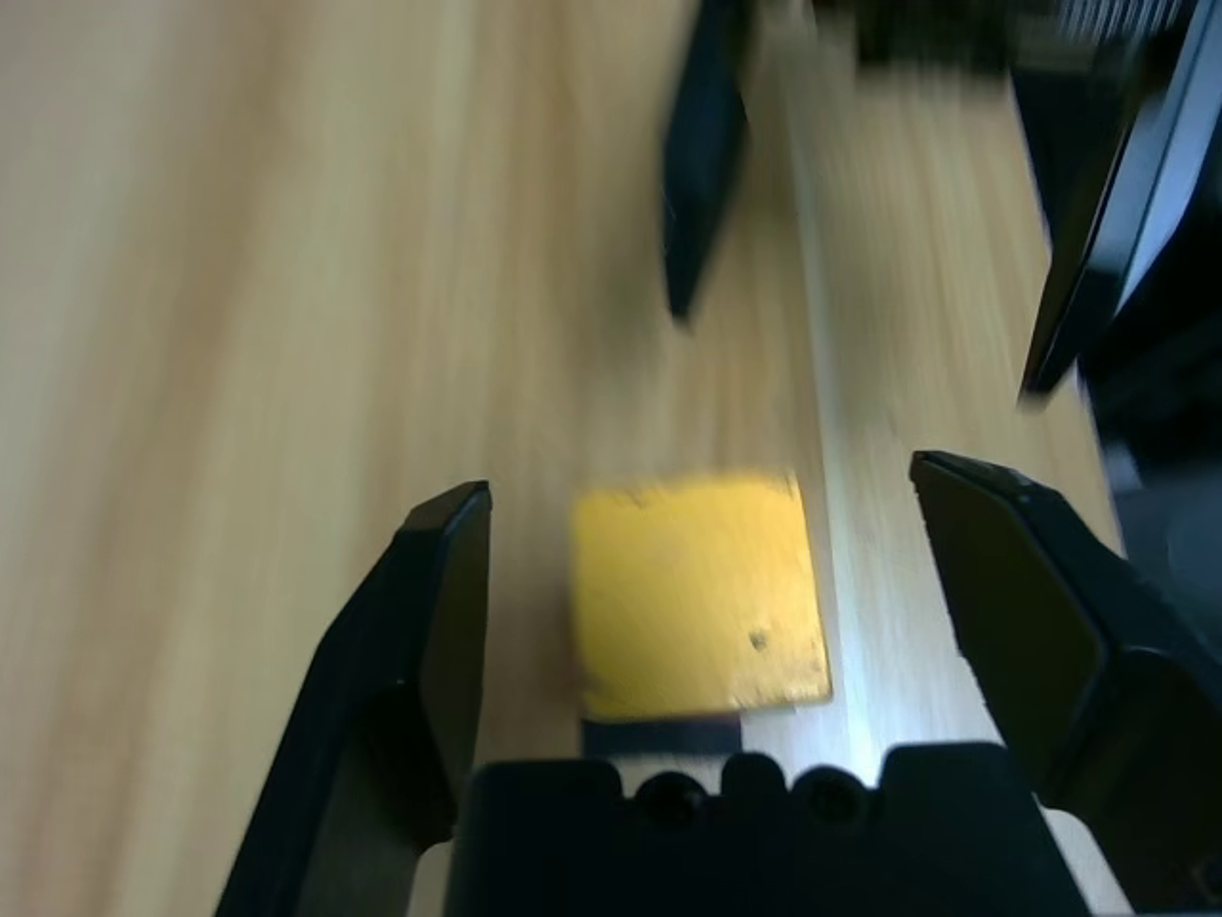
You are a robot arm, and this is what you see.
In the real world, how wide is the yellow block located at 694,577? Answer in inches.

2

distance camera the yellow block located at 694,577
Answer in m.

0.16

